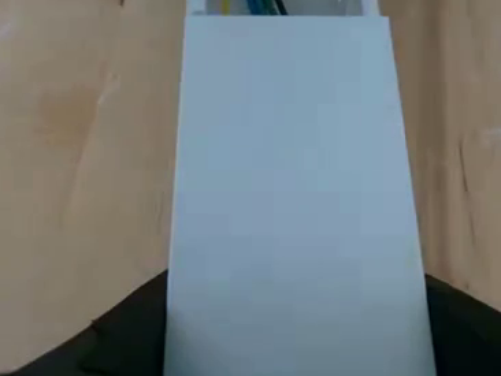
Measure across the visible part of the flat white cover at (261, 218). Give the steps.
Actual span ~ 4.7 cm
Edge pixels: (173, 218), (416, 218)
Apparent span = 416 - 173 = 243 px
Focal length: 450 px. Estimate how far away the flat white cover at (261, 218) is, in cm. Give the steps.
Depth = focal length * actual span / apparent span = 450 * 4.7 / 243 = 8.7 cm
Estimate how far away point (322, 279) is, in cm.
8.2
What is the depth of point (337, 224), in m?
0.09
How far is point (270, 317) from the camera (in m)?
0.08
